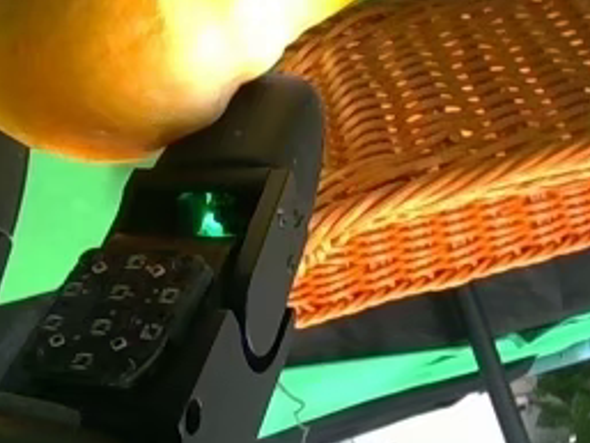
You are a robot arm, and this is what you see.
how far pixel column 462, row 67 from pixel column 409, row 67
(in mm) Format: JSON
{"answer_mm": 17}
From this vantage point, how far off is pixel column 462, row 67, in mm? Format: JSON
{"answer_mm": 308}
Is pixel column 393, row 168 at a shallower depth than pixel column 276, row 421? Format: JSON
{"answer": true}
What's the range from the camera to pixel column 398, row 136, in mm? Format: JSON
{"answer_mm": 287}
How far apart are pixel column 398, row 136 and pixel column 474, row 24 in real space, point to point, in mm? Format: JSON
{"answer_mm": 63}
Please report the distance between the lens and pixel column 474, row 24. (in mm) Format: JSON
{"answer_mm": 323}
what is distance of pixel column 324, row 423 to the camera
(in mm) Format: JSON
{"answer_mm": 1293}
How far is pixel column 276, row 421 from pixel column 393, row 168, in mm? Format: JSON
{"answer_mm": 884}
